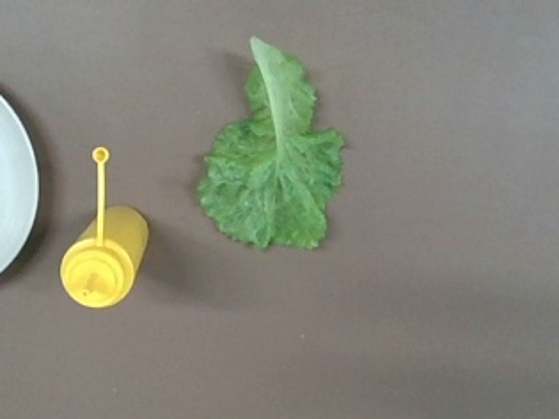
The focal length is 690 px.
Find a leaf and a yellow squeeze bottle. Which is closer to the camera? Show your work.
Leaf: at (274, 169), depth ≈ 55.4 cm
Yellow squeeze bottle: at (102, 263), depth ≈ 43.7 cm
Compare the depths: 43.7 < 55.4
Closer: yellow squeeze bottle
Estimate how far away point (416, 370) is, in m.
0.61
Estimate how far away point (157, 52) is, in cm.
55.9
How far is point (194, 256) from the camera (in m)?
0.59
